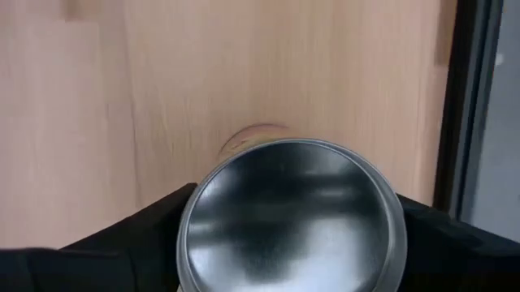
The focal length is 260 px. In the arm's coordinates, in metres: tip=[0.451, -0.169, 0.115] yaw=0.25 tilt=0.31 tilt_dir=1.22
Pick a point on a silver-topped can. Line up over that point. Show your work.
Silver-topped can: pixel (292, 212)
Going straight down, the gripper lands at: (283, 192)
Gap right in the picture ≈ -0.004 m
Gap up in the picture ≈ 0.001 m
Picture right, in the arm's axes = (cos(yaw), sin(yaw)) = (cos(0.25), sin(0.25)) = (0.969, 0.247)
Picture up, in the arm's axes = (-sin(yaw), cos(yaw)) = (-0.247, 0.969)
Move = gap right · picture right + gap up · picture up = -0.004 · (0.969, 0.247) + 0.001 · (-0.247, 0.969) = (-0.004, 0.000) m
Goal = tip + move = (0.451, -0.169) + (-0.004, 0.000) = (0.447, -0.169) m
Length of the move = √((-0.004)² + 0.000²) = 0.004 m
Lined up already (within 0.02 m)? 0.004 < 0.02, so yes
